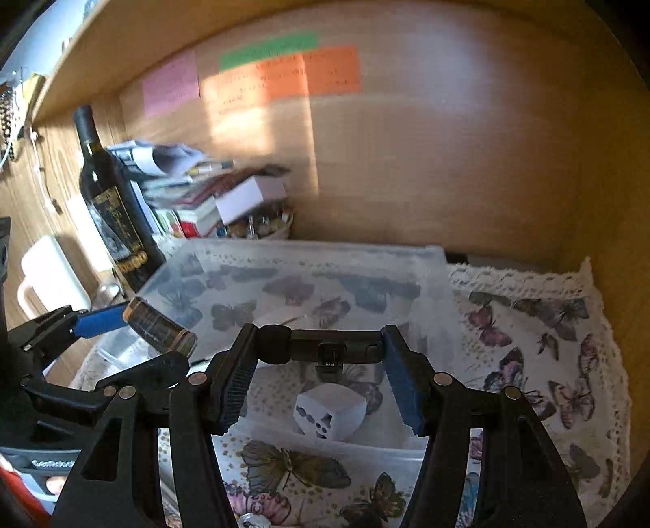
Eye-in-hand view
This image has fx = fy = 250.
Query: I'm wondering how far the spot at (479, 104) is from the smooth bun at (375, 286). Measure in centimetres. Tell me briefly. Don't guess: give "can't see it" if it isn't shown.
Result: can't see it
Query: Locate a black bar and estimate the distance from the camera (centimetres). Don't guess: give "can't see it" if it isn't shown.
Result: (321, 349), 10.7 cm
